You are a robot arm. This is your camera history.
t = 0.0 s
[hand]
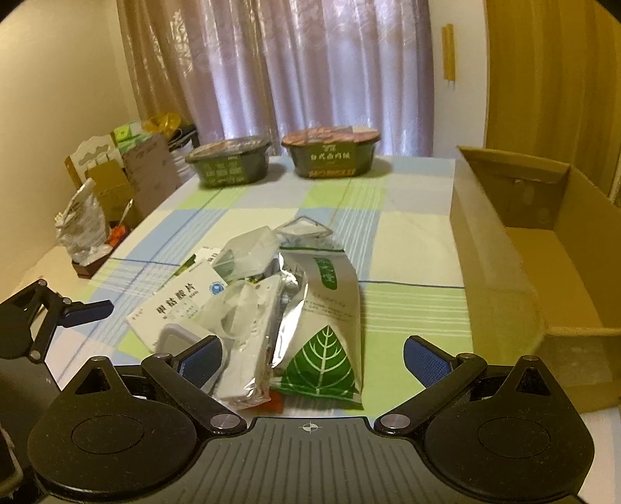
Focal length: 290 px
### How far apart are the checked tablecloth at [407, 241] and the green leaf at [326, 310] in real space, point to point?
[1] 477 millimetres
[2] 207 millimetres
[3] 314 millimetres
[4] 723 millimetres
2

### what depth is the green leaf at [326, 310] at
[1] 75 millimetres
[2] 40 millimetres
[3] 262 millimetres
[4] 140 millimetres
3

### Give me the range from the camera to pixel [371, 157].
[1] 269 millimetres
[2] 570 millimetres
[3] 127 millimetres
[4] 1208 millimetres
2

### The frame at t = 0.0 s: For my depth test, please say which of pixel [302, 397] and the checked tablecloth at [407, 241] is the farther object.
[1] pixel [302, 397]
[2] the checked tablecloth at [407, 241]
2

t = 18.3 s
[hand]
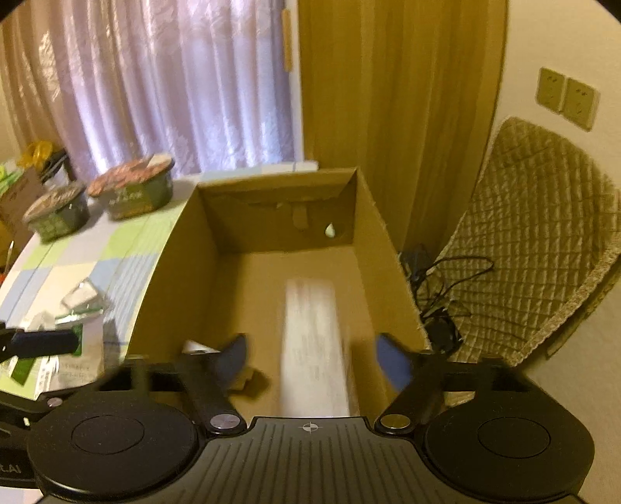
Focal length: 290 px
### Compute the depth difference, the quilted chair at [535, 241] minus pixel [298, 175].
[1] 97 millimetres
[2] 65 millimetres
1

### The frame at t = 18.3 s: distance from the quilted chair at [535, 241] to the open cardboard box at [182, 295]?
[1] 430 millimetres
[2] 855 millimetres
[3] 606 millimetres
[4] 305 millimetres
3

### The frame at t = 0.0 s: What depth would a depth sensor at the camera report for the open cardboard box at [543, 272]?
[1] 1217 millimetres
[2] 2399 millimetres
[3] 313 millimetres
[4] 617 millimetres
3

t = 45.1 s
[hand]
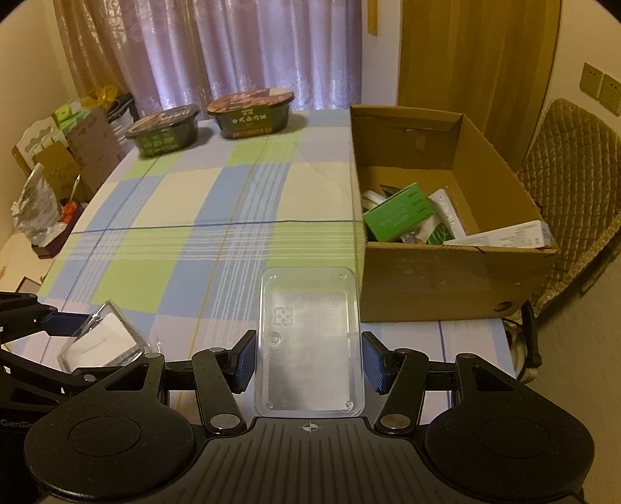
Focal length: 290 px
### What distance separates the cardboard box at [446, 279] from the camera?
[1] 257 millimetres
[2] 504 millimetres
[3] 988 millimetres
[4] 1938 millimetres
1

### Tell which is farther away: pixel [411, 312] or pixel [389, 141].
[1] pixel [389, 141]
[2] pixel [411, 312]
1

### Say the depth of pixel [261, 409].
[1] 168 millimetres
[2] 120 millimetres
2

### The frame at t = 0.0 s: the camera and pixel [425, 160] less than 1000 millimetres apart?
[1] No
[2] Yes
2

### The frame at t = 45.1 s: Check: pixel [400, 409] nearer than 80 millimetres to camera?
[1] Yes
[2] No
1

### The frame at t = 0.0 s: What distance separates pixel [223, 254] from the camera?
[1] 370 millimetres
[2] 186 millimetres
1

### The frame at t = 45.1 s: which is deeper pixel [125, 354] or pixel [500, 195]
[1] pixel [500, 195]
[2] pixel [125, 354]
1

